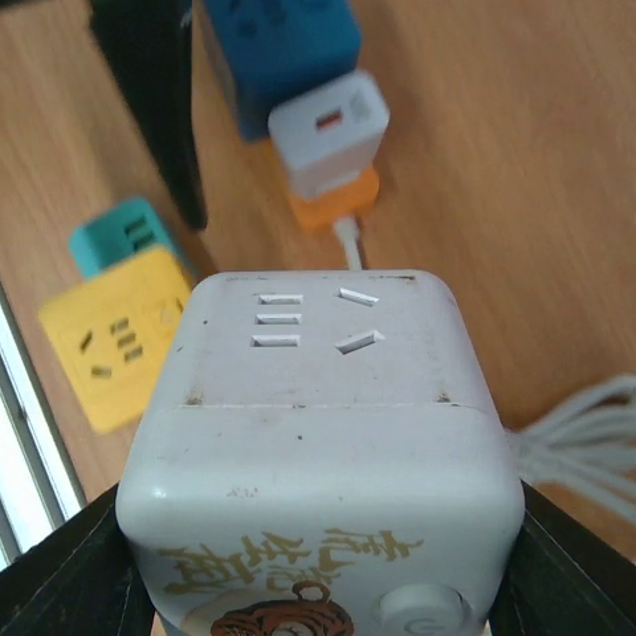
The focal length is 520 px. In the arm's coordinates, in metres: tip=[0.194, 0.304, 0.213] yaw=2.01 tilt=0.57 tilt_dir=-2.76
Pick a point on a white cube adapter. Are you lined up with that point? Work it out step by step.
White cube adapter: at (317, 439)
Going straight down, the gripper lands at: (319, 498)
Offset right in the image ~ -0.001 m
Offset up in the image ~ 0.014 m
Image right, in the arm's axes = (cos(yaw), sin(yaw)) = (cos(2.01), sin(2.01)) = (-0.425, 0.905)
Image up, in the arm's axes = (-sin(yaw), cos(yaw)) = (-0.905, -0.425)
Move = offset right * image right + offset up * image up = -0.001 * (-0.425, 0.905) + 0.014 * (-0.905, -0.425) = (-0.012, -0.007) m
New position = tip + move = (0.194, 0.304) + (-0.012, -0.007) = (0.182, 0.297) m
Length of the move = sqrt((-0.012)**2 + (-0.007)**2) = 0.014 m
Lined up (within 0.02 m)? 0.014 < 0.02, so yes
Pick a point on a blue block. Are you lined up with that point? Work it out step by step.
Blue block: at (281, 60)
Going straight down, the gripper lands at: (319, 498)
Offset right in the image ~ -0.014 m
Offset up in the image ~ 0.154 m
Image right, in the arm's axes = (cos(yaw), sin(yaw)) = (cos(2.01), sin(2.01)) = (-0.425, 0.905)
Image up, in the arm's axes = (-sin(yaw), cos(yaw)) = (-0.905, -0.425)
Move = offset right * image right + offset up * image up = -0.014 * (-0.425, 0.905) + 0.154 * (-0.905, -0.425) = (-0.133, -0.078) m
New position = tip + move = (0.194, 0.304) + (-0.133, -0.078) = (0.061, 0.226) m
Length of the move = sqrt((-0.133)**2 + (-0.078)**2) = 0.154 m
Lined up (within 0.02 m)? 0.154 >= 0.02, so no
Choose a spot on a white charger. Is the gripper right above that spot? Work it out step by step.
White charger: at (326, 126)
Going straight down, the gripper lands at: (319, 498)
Offset right in the image ~ 0.007 m
Offset up in the image ~ 0.132 m
Image right, in the arm's axes = (cos(yaw), sin(yaw)) = (cos(2.01), sin(2.01)) = (-0.425, 0.905)
Image up, in the arm's axes = (-sin(yaw), cos(yaw)) = (-0.905, -0.425)
Move = offset right * image right + offset up * image up = 0.007 * (-0.425, 0.905) + 0.132 * (-0.905, -0.425) = (-0.122, -0.050) m
New position = tip + move = (0.194, 0.304) + (-0.122, -0.050) = (0.072, 0.254) m
Length of the move = sqrt((-0.122)**2 + (-0.050)**2) = 0.132 m
Lined up (within 0.02 m)? 0.132 >= 0.02, so no
